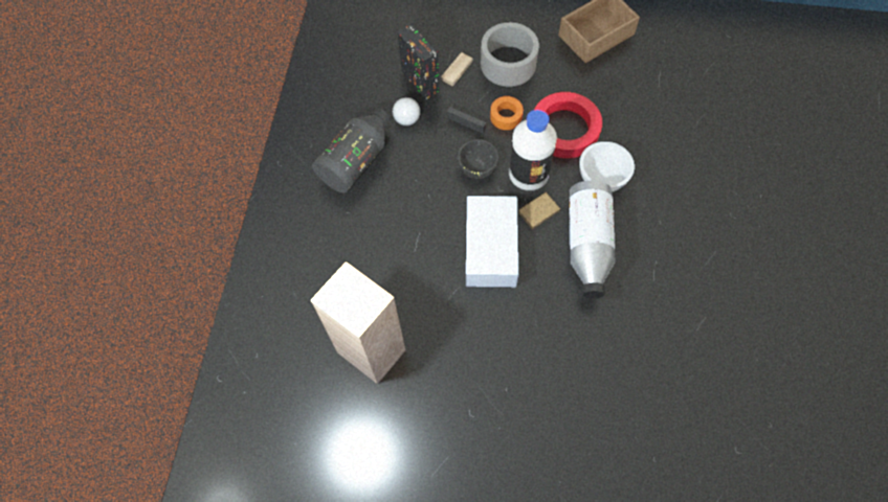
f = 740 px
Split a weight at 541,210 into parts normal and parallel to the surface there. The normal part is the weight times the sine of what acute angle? 90°.
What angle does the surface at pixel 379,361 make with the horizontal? 90°.
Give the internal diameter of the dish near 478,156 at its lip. 58 mm.
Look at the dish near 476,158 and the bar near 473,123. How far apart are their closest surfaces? 30 mm.
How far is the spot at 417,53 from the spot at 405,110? 88 mm.
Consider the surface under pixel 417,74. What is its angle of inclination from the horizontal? 90°.
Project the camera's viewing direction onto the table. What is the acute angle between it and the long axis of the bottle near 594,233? 6°.
